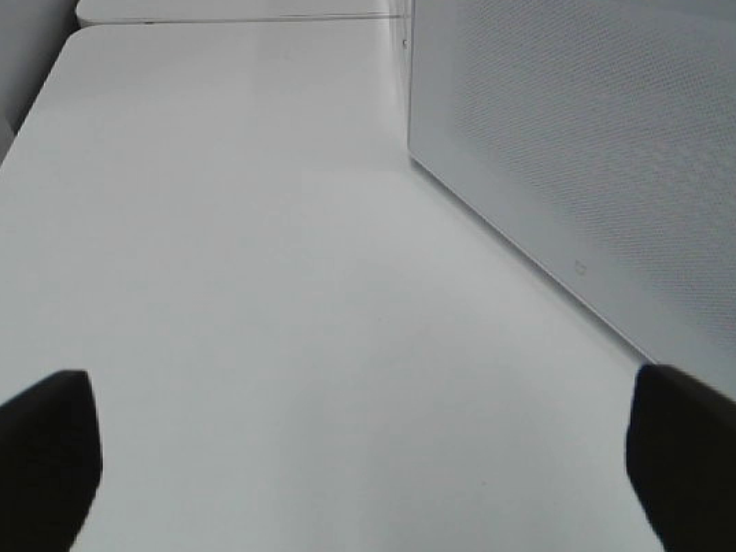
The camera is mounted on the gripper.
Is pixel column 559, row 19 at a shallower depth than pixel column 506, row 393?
yes

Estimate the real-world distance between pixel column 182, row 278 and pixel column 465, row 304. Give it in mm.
about 173mm

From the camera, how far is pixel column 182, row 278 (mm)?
about 419mm

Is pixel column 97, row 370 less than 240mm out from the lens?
no

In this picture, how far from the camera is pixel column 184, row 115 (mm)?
about 522mm

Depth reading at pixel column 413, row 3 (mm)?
about 387mm

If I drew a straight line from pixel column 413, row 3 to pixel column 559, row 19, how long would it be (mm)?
about 106mm

